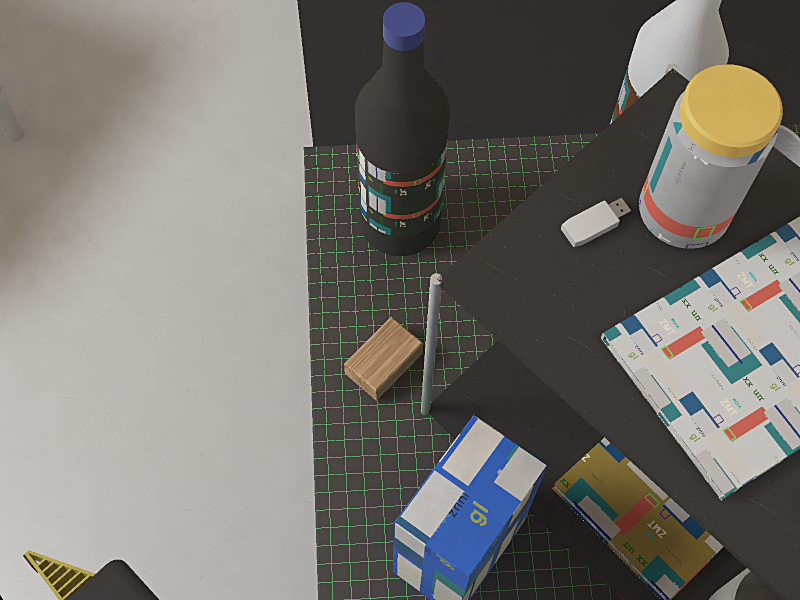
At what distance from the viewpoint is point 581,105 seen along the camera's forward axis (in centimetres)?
167.2

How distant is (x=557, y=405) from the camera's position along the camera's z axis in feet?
3.402

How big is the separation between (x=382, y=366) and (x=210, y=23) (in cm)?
112.5

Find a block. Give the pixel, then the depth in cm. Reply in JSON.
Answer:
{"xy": [383, 358], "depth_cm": 103.2}

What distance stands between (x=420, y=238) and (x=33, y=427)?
84.6cm

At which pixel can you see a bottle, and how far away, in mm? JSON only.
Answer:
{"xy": [401, 141], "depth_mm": 928}

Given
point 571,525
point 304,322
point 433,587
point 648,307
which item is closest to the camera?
point 648,307

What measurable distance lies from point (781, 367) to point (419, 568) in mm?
311

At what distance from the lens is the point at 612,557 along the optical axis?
982mm

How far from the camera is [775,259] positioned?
0.794m

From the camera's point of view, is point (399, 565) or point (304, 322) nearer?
point (399, 565)

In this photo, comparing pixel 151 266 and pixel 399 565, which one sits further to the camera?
pixel 151 266

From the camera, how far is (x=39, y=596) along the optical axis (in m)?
1.590

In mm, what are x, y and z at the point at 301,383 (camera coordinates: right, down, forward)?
(-142, 121, 1718)

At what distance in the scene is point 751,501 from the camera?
2.412 feet

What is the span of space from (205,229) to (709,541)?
3.464 ft

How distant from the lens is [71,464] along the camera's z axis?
1666 millimetres

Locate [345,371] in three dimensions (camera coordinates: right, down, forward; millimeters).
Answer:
(-48, 63, 1046)

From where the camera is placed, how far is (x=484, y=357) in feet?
3.461
